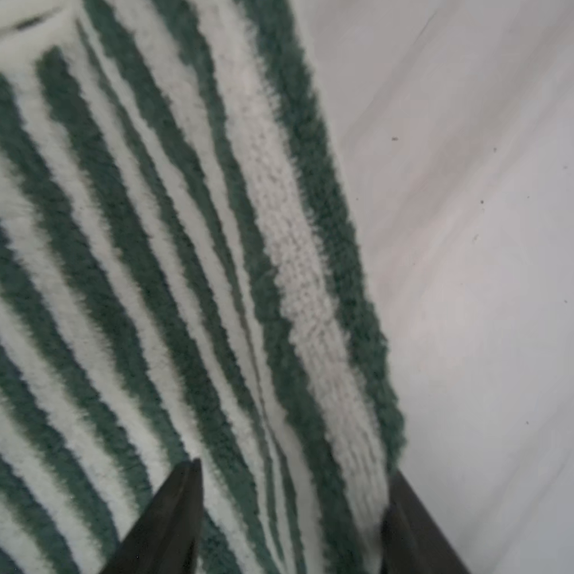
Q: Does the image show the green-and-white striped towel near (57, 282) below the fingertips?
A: No.
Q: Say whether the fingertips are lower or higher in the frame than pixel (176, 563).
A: Higher.
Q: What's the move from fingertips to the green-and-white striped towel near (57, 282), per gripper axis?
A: Left by 6.9cm, up by 3.1cm, forward by 3.6cm.
